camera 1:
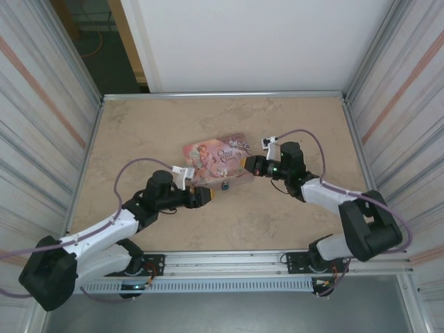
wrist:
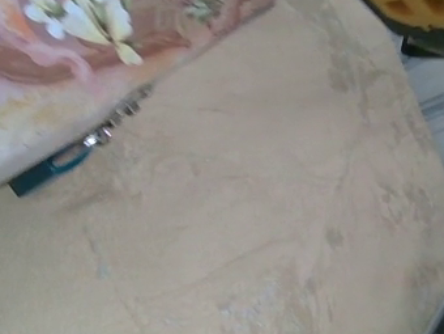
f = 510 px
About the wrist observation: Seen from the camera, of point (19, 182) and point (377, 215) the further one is point (377, 215).
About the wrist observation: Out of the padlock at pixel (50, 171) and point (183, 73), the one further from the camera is point (183, 73).
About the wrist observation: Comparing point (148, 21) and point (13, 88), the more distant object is point (148, 21).
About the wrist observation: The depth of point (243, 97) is 14.0 inches.
